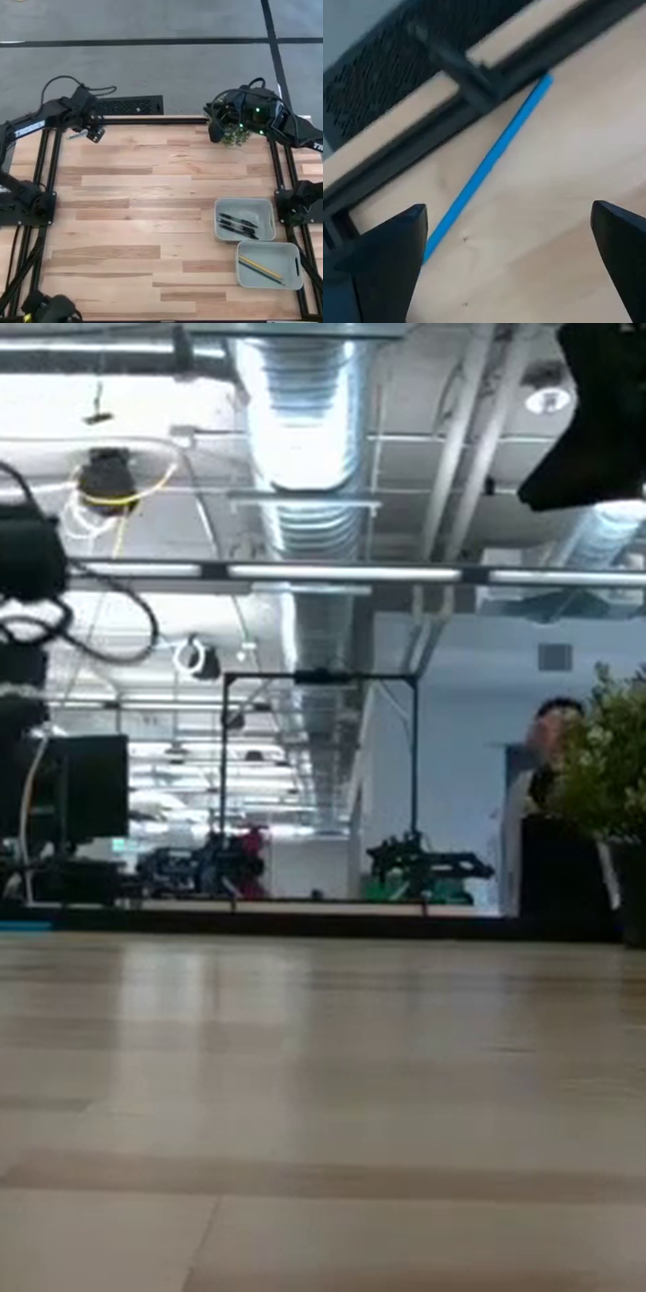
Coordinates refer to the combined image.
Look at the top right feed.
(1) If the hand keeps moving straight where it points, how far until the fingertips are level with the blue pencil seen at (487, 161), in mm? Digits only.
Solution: 92
